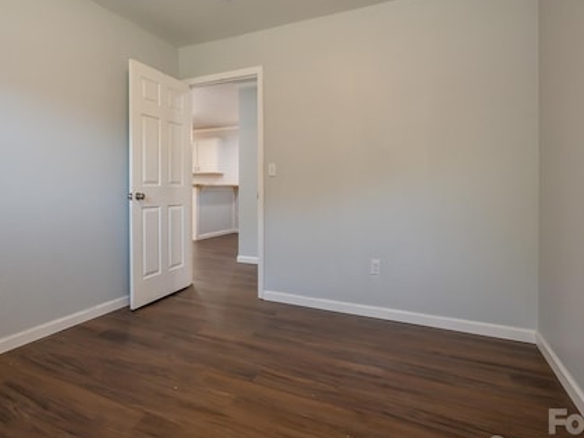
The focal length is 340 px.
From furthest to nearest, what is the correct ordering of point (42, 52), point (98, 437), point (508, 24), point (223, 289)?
point (223, 289) > point (508, 24) > point (42, 52) > point (98, 437)

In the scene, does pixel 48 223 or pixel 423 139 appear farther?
pixel 423 139

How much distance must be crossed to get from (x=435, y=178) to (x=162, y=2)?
2.39 meters

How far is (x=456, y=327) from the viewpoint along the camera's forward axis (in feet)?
8.55

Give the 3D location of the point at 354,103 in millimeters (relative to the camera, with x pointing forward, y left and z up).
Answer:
(2689, -459, 916)

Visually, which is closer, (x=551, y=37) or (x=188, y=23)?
(x=551, y=37)

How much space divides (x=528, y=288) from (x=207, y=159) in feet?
21.8

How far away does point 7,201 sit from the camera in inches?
71.5

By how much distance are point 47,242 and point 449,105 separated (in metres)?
2.89

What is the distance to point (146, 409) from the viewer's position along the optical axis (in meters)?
1.51

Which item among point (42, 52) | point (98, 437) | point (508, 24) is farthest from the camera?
point (508, 24)

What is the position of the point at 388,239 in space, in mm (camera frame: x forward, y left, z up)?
(2709, -686, -136)

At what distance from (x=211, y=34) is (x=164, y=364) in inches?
106

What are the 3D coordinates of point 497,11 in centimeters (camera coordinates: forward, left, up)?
(234, -131, 136)

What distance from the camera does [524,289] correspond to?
8.07 feet

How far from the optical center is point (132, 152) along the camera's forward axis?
2510 mm

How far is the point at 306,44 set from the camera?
276cm

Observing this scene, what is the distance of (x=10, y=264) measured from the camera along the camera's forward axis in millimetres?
1870

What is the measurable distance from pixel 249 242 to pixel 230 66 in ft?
7.80

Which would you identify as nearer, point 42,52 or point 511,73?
point 42,52

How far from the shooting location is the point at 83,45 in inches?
87.0

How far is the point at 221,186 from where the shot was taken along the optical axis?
270 inches

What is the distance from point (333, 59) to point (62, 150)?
7.08 feet
